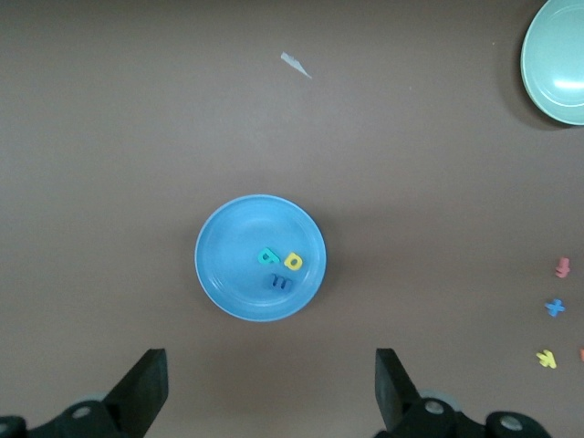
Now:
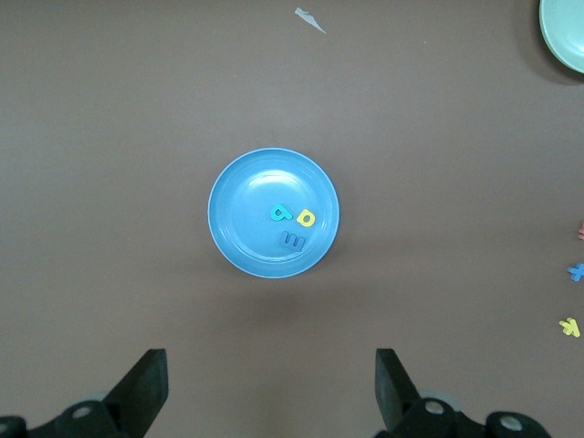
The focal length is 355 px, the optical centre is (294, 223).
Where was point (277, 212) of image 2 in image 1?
[265, 256]
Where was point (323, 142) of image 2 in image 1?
[310, 186]
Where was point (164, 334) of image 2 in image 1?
hidden
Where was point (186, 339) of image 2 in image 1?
[175, 379]
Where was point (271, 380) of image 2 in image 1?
[260, 416]
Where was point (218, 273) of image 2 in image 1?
[206, 315]
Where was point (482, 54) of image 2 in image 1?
[466, 100]
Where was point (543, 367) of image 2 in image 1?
[521, 396]
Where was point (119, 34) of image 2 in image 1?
[100, 77]
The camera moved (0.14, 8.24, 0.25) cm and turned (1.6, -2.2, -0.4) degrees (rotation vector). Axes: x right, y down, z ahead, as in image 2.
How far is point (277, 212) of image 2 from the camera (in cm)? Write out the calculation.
In image 1: (265, 256)
Lens distortion: small
Corrected for the turn = (265, 256) rotated by (-1.6, 2.2, 0.4) degrees = (278, 266)
Disparity in y = 266 - 212 = 54 px
Pixels from centre = 266 - 223 = 43 px
Depth = (focal length * move down - pixels from centre * move ahead) / disparity = (355 * 8.24 - 43 * 0.25) / 54 = (2925.2 - 10.75) / 54 = 2914.45 / 54 = 54.0 cm
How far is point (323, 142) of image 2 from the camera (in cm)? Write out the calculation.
In image 1: (310, 186)
Lens distortion: small
Corrected for the turn = (310, 186) rotated by (-1.6, 2.2, 0.4) degrees = (324, 196)
Disparity in y = 196 - 142 = 54 px
Pixels from centre = 196 - 223 = -27 px
Depth = (focal length * move down - pixels from centre * move ahead) / disparity = (355 * 8.24 - (-27) * 0.25) / 54 = (2925.2 - (-6.75)) / 54 = 2931.95 / 54 = 54.3 cm
